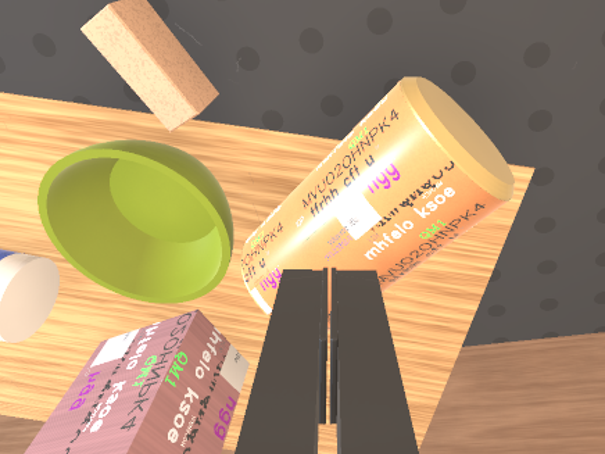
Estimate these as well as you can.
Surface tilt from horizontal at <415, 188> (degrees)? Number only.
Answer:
16
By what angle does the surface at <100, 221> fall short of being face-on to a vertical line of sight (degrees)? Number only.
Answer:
64
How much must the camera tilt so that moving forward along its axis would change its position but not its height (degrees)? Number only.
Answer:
52
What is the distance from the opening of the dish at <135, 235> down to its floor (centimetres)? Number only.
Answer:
3
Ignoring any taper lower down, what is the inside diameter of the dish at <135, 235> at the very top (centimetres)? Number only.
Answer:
9
